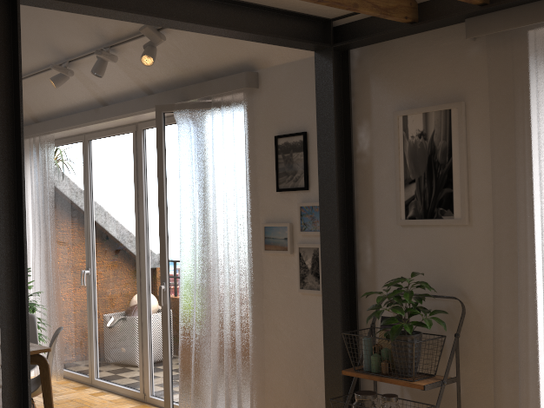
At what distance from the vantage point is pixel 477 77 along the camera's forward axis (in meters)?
3.55

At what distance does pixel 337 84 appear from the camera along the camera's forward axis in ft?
13.5

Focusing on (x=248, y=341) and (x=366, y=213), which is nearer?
(x=366, y=213)

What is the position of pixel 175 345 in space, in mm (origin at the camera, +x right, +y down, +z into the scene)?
(-645, 954, 5166)

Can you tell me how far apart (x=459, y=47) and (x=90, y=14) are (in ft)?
5.53

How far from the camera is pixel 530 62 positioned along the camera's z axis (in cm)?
333

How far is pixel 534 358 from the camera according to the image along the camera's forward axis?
3.32 metres

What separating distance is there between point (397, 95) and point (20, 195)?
1.95 metres

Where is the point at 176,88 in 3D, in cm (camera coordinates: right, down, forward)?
(-64, -78, 521)

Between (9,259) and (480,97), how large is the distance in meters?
2.16

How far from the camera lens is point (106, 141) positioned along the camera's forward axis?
261 inches

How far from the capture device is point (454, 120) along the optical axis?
3625mm

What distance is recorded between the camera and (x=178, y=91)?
5.20 meters

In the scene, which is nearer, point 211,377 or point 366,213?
point 366,213

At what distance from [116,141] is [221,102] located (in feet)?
5.98

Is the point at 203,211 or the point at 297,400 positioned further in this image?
the point at 203,211

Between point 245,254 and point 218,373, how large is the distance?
80 centimetres

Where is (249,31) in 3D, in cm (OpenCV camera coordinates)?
(-10, -81, 364)

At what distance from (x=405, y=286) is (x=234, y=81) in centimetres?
171

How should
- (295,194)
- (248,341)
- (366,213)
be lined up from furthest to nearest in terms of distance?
1. (248,341)
2. (295,194)
3. (366,213)

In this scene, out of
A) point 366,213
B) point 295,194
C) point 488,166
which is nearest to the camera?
point 488,166

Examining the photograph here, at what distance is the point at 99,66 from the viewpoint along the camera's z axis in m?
5.34

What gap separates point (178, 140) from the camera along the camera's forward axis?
202 inches
